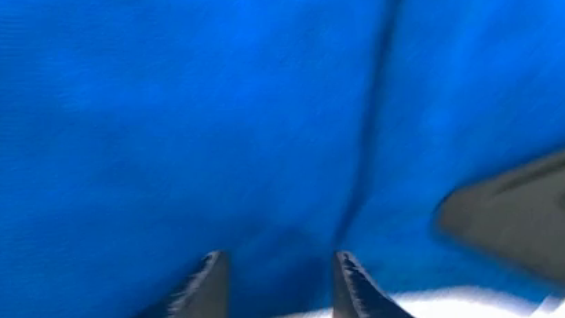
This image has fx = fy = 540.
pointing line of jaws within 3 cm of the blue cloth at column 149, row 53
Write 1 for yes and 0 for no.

0

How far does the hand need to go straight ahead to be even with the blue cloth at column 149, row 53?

about 35 mm

